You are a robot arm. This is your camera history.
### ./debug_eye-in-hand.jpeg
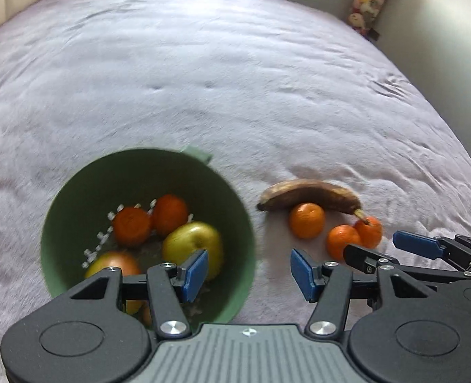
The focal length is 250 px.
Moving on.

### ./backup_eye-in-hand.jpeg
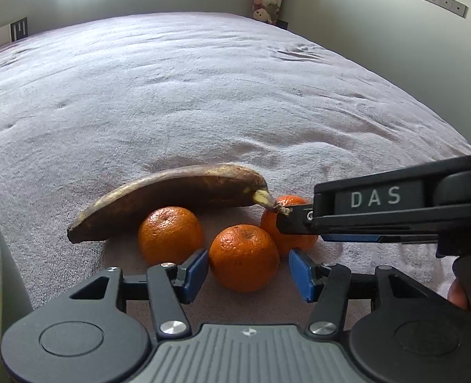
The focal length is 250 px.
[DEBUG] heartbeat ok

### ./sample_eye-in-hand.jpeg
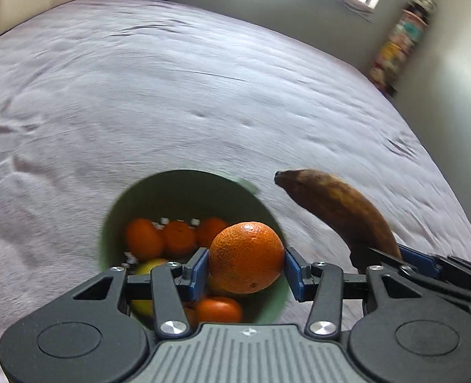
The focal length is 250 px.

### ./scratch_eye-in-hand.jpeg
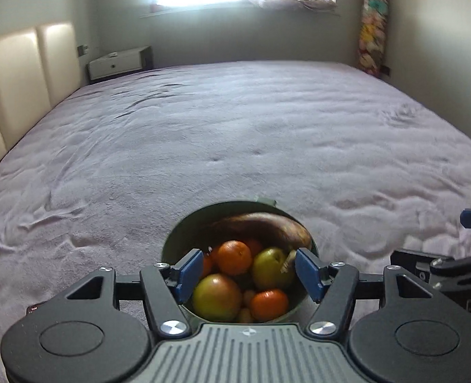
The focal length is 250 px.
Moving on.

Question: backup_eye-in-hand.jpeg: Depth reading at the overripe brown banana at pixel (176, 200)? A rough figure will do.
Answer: 19 centimetres or so.

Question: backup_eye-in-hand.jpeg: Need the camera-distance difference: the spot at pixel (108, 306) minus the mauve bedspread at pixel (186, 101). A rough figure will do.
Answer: Depth difference is -27 centimetres.

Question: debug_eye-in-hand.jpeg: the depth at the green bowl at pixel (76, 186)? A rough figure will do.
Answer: About 22 centimetres.

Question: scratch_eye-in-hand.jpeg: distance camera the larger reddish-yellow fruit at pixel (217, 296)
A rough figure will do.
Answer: It's about 28 centimetres away.

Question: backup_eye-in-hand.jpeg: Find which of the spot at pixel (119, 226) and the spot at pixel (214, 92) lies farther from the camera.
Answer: The spot at pixel (214, 92) is further away.

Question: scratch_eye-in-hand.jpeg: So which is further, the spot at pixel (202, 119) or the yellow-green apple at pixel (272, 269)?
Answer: I'd go with the spot at pixel (202, 119).

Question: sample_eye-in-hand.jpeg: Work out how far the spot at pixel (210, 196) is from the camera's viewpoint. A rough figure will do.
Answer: Looks like 31 centimetres.

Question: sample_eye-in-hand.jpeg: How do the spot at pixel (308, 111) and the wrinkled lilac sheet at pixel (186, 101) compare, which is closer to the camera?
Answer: The wrinkled lilac sheet at pixel (186, 101) is nearer.

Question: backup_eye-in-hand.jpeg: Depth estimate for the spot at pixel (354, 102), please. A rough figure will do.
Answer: Roughly 44 centimetres from the viewpoint.

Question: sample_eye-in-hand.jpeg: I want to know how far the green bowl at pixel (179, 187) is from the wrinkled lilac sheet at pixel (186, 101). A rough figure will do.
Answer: approx 30 centimetres

